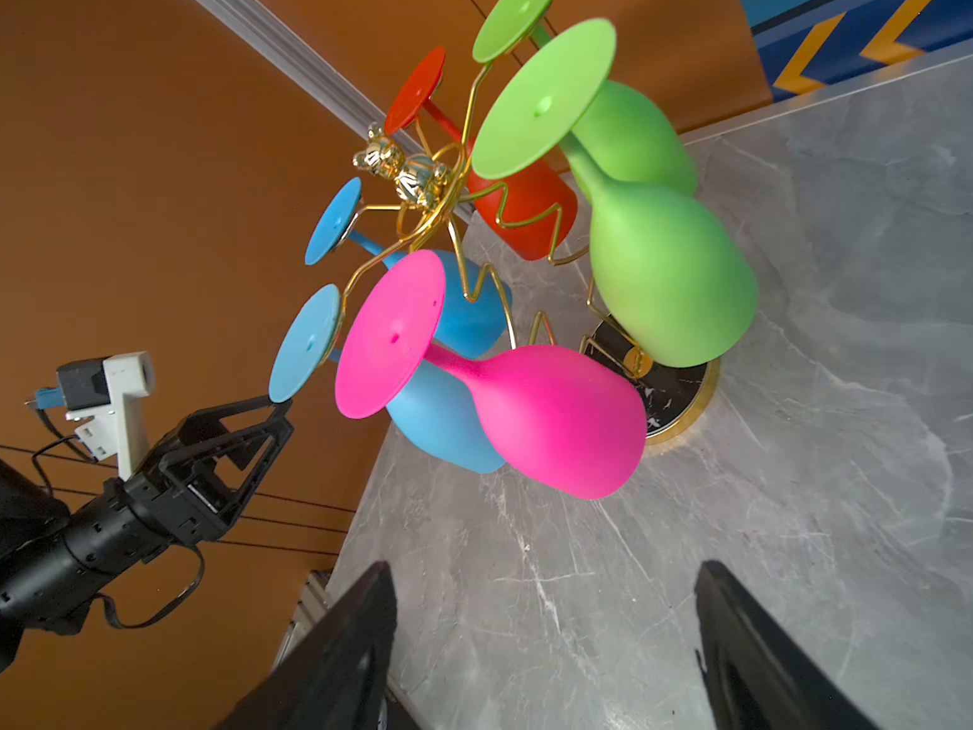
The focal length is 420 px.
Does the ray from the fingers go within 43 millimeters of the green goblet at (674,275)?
No

